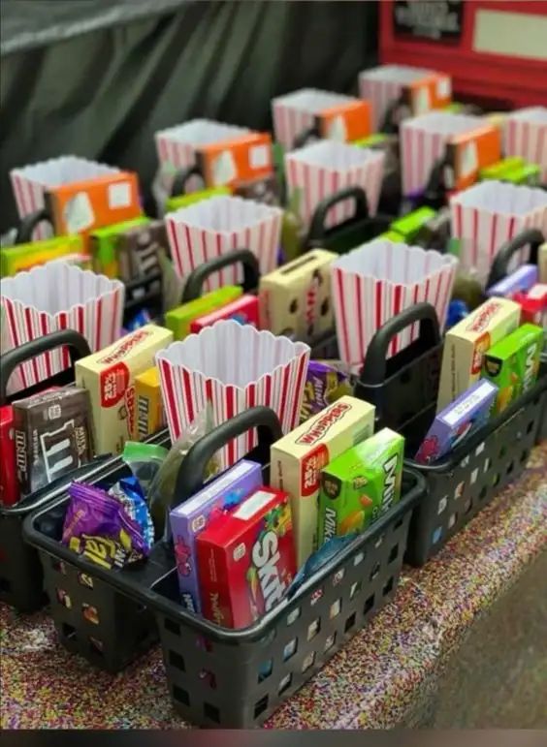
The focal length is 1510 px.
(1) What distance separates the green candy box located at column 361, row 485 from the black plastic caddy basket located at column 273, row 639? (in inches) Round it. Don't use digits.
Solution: six inches
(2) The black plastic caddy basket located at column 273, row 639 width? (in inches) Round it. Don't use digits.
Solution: ten inches
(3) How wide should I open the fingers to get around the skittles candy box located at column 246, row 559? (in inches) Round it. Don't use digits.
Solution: three inches
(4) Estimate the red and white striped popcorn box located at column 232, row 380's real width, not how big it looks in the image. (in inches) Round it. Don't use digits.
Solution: five inches
